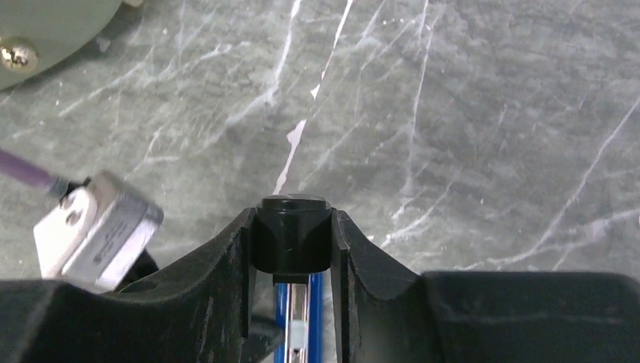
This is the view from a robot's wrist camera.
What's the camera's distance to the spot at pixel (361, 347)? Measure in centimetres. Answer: 7.6 cm
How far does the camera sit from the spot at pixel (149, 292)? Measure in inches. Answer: 2.7 in
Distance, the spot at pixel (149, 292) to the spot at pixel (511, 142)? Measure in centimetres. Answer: 28.1 cm
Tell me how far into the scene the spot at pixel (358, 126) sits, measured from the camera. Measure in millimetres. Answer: 288 mm
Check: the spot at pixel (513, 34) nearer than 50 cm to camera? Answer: yep
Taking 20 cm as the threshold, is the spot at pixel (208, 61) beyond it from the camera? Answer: yep
